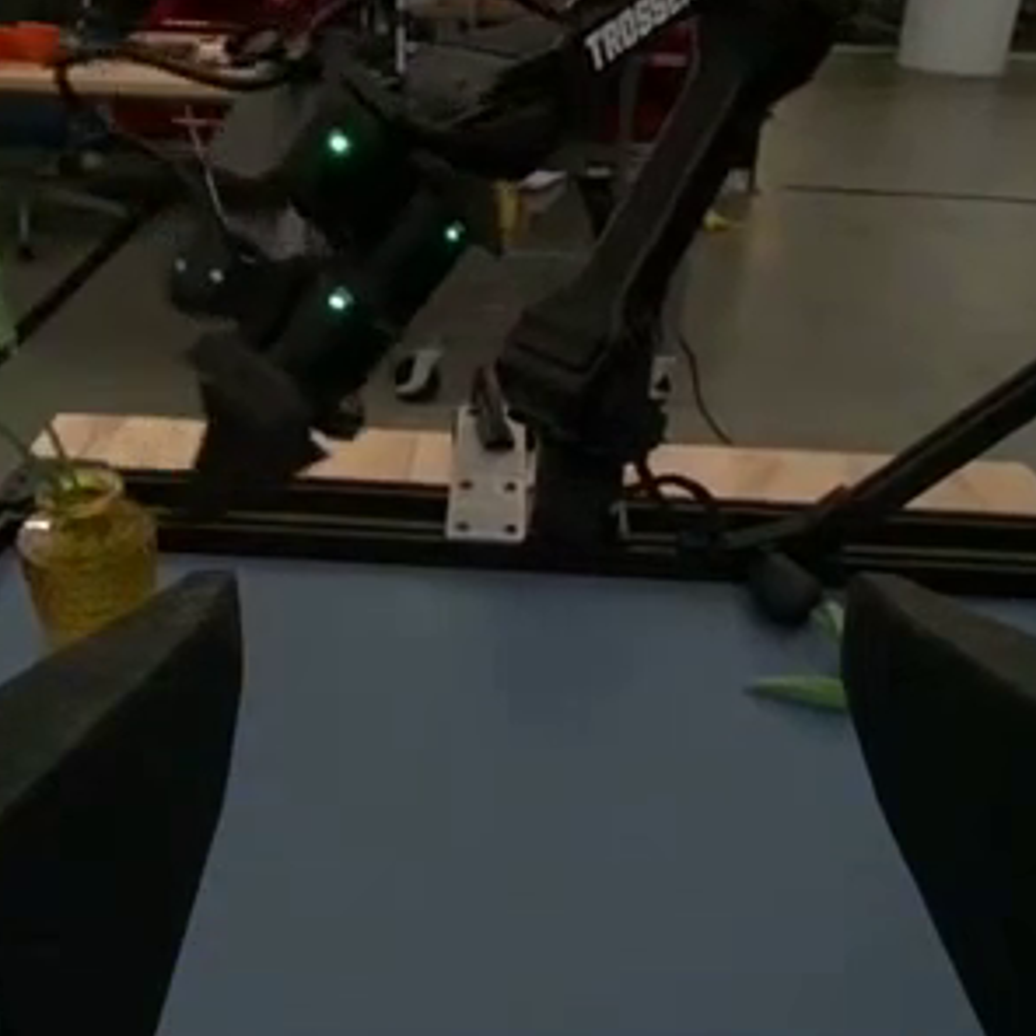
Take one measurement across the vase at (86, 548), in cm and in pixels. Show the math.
Real span ~ 6.7 cm
Endpoints: (25, 569), (151, 527)
Apparent span = sqrt((151 - 25)**2 + (569 - 527)**2) = 133 px
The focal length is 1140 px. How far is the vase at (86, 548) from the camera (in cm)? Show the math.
Distance from the camera = focal length * real span / apparent span = 1140 * 6.7 / 133 = 57.4 cm
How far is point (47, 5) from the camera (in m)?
3.235
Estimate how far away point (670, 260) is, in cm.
68.2
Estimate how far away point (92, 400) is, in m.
2.838
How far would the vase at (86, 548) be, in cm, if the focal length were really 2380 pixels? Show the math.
Distance from the camera = focal length * real span / apparent span = 2380 * 6.7 / 133 = 119.9 cm
